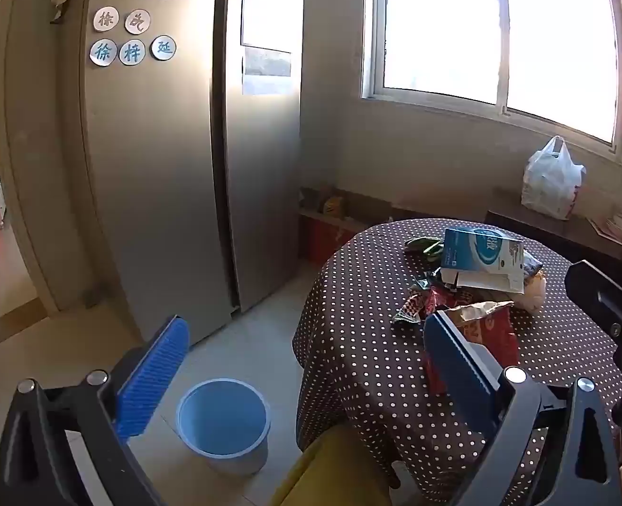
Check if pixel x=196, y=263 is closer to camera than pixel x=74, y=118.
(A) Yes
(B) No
(B) No
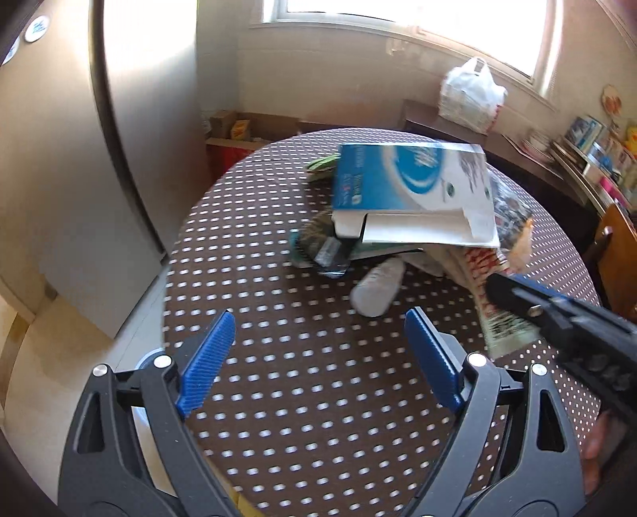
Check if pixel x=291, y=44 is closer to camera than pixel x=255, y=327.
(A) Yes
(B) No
(B) No
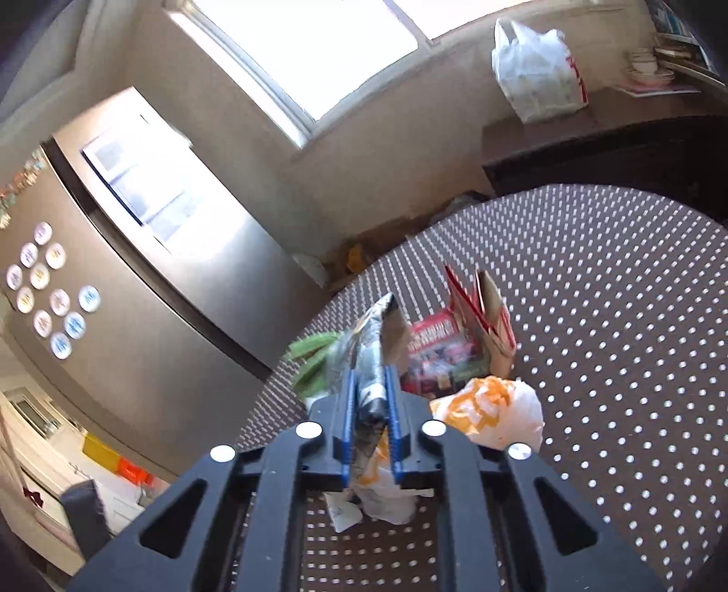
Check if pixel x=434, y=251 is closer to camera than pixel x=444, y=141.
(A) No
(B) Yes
(B) Yes
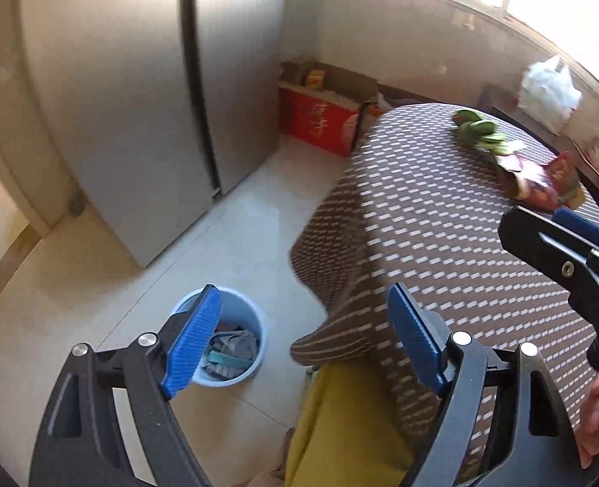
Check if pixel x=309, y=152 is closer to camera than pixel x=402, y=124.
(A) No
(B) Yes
(A) No
